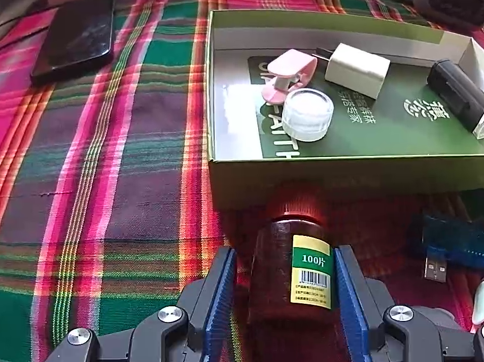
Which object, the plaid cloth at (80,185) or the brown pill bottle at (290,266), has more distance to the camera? The plaid cloth.
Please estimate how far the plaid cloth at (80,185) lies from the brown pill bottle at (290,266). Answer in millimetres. About 121 mm.
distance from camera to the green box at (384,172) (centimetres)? About 13 cm.
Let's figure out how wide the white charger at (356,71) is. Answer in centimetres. About 4 cm.
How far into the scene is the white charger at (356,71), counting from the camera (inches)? About 8 in.
